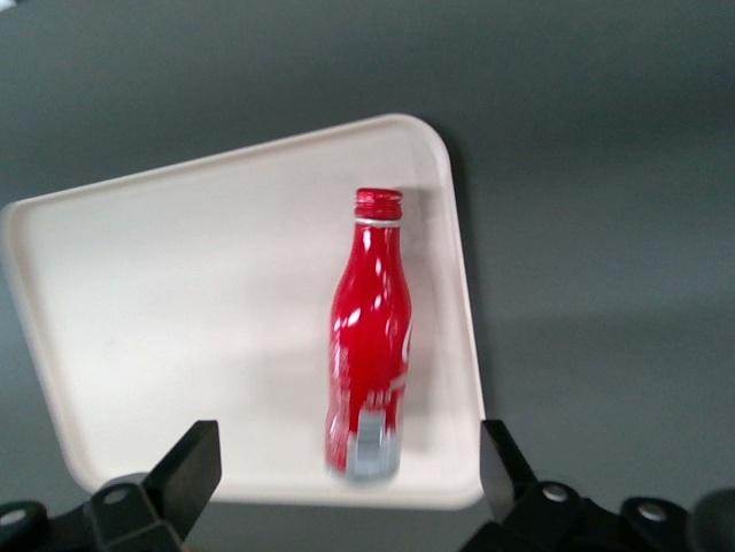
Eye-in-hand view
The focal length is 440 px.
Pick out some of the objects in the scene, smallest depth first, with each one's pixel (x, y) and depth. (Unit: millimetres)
1. red bottle: [371, 307], 264 mm
2. white tray: [151, 305], 349 mm

